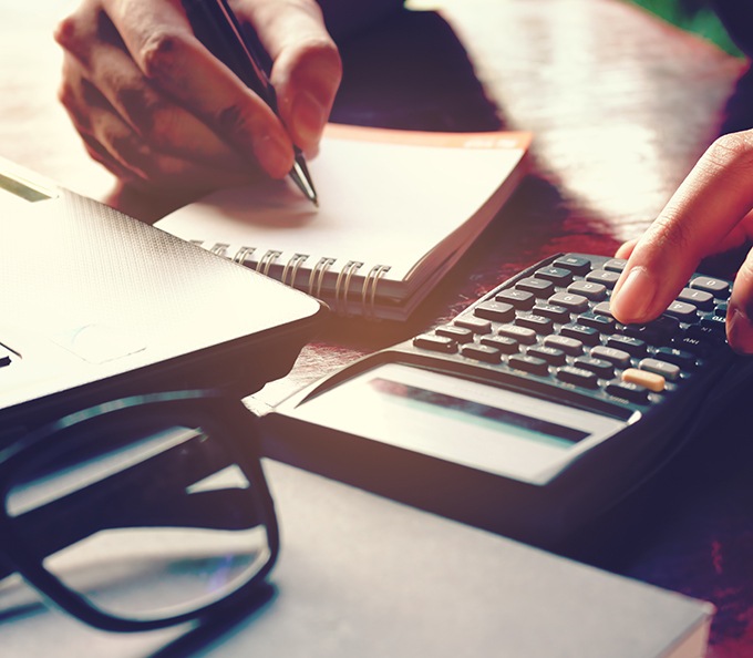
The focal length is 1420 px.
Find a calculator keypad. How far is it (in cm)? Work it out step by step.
Position in the image: (586, 331)
Opposite edges: (415, 338), (723, 336)
Span in pixels = sqrt((723 - 415)^2 + (338 - 336)^2) = 308 px
True span ≈ 7.8 cm
Depth = focal length * true span / span in pixels = 1420 * 7.8 / 308 = 36.0 cm
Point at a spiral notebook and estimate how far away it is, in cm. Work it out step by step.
Position in the image: (364, 214)
Opposite edges: (158, 227), (521, 177)
Span in pixels = sqrt((521 - 158)^2 + (227 - 177)^2) = 366 px
True span ≈ 12.0 cm
Depth = focal length * true span / span in pixels = 1420 * 12.0 / 366 = 46.6 cm
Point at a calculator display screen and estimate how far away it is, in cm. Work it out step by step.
Position in the image: (458, 421)
Opposite edges: (308, 397), (622, 428)
Span in pixels = sqrt((622 - 308)^2 + (428 - 397)^2) = 316 px
True span ≈ 7.2 cm
Depth = focal length * true span / span in pixels = 1420 * 7.2 / 316 = 32.4 cm
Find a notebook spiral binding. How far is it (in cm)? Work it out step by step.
Position in the image: (313, 276)
Opposite edges: (192, 240), (375, 294)
Span in pixels = sqrt((375 - 192)^2 + (294 - 240)^2) = 191 px
True span ≈ 5.6 cm
Depth = focal length * true span / span in pixels = 1420 * 5.6 / 191 = 41.6 cm
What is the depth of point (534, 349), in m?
0.353
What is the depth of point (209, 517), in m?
0.290
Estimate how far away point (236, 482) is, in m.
0.287
